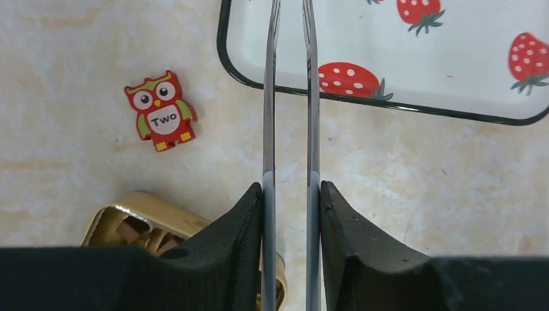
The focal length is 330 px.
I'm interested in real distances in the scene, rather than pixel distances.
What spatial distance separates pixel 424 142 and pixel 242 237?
30.9 centimetres

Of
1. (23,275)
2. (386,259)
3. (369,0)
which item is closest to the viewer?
(23,275)

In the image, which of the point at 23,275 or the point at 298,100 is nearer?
the point at 23,275

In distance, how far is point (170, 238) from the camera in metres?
0.309

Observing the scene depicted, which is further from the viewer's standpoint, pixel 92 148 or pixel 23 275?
pixel 92 148

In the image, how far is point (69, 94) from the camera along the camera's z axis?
1.105ft

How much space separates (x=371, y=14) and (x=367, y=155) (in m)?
0.145

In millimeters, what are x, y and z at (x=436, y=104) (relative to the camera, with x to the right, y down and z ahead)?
(171, -54, 338)

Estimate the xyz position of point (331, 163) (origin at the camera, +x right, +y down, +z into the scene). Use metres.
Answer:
(0.060, 0.008, 0.345)

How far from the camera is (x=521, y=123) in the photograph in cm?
32.7

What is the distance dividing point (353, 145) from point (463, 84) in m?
0.134

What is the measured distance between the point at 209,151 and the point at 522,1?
0.365m

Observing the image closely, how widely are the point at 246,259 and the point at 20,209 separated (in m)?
0.358

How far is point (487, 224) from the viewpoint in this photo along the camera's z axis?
35.2 centimetres

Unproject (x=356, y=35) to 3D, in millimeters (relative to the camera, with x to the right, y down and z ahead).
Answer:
(85, -123, 333)

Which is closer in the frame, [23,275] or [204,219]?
[23,275]

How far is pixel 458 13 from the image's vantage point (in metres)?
0.332

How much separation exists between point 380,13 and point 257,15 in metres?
0.126

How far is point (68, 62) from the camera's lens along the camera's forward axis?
33.5cm

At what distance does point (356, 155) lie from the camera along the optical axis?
34.5 centimetres

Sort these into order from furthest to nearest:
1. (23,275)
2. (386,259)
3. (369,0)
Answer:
(369,0) → (386,259) → (23,275)

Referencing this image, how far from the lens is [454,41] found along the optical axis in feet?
1.097

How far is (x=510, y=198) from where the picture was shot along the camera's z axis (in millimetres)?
350
